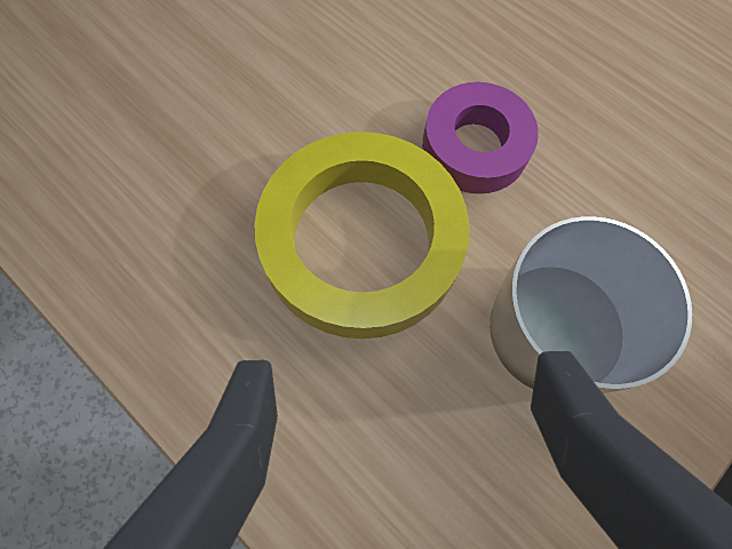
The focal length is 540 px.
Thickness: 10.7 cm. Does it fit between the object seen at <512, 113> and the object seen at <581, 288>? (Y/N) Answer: N
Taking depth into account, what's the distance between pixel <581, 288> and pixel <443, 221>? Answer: 8.4 cm
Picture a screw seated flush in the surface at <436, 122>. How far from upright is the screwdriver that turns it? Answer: 0 deg
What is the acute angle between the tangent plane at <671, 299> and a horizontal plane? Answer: 89 deg
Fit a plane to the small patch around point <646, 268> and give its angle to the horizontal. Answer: 88 deg
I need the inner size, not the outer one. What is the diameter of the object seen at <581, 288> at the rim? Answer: 7.4 cm
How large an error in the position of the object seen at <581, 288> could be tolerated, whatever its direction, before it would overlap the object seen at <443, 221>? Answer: 2.2 cm
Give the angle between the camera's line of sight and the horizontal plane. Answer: 70 deg
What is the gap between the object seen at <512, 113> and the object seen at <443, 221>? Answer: 0.5 cm
